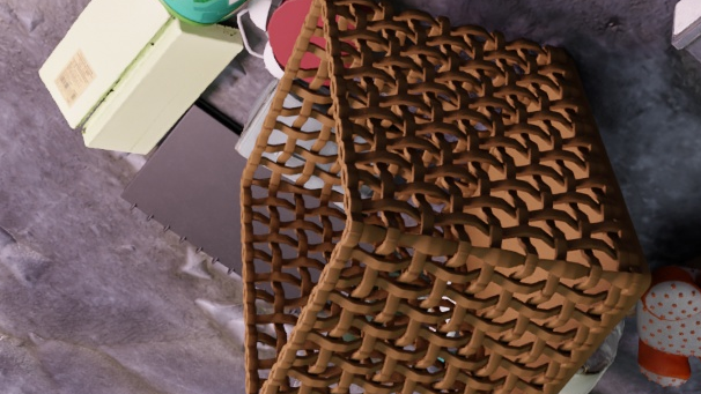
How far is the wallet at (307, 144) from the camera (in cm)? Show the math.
Endpoints: (248, 122), (373, 193)
Physical size ≈ 12.9 cm
Size in pixels = √((373 − 248)² + (193 − 122)²) = 144 px
Focal length ≈ 1060 px
Depth = focal length × physical size ÷ size in pixels = 1060 × 12.9 ÷ 144 = 95.0 cm
